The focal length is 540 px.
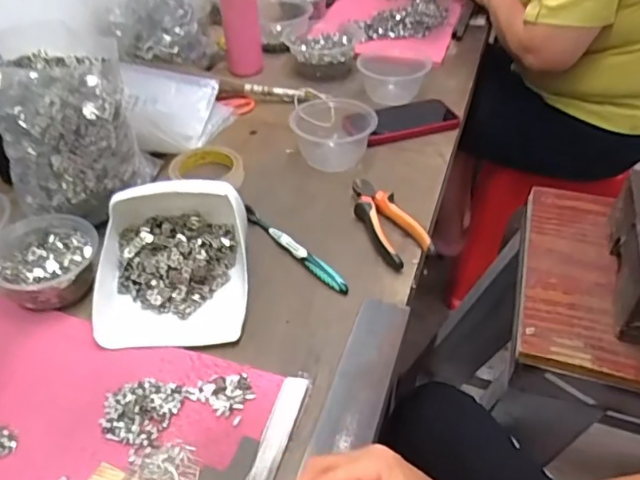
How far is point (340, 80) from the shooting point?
0.952 m

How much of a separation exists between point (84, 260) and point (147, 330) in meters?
0.102

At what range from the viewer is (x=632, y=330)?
0.560 meters

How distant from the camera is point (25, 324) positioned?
0.532 m

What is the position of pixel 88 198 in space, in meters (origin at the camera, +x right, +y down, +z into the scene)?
(-0.263, -0.047, 0.606)

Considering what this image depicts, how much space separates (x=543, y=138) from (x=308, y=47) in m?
0.515

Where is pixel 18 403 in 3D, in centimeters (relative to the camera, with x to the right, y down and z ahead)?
(-26.6, 14.4, 46.3)

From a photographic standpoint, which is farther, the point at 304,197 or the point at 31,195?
the point at 304,197

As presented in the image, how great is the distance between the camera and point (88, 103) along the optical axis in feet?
1.828

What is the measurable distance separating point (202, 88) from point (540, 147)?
0.697m

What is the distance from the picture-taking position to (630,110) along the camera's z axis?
103.2 centimetres

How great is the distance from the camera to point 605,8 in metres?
0.918

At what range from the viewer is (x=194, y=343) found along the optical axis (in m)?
0.520

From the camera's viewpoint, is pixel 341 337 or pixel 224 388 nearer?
pixel 224 388

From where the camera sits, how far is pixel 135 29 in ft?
2.850

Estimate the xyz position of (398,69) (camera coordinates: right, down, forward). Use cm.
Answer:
(13.6, -29.5, 95.1)

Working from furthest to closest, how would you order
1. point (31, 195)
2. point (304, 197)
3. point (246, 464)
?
1. point (304, 197)
2. point (31, 195)
3. point (246, 464)

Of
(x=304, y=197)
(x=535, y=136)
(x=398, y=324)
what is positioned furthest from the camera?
(x=535, y=136)

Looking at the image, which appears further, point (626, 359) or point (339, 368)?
point (626, 359)

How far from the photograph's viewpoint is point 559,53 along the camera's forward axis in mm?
951

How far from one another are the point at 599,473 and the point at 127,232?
3.453 ft

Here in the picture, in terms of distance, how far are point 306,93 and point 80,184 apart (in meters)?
0.411

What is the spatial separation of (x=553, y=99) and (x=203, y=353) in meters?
0.902
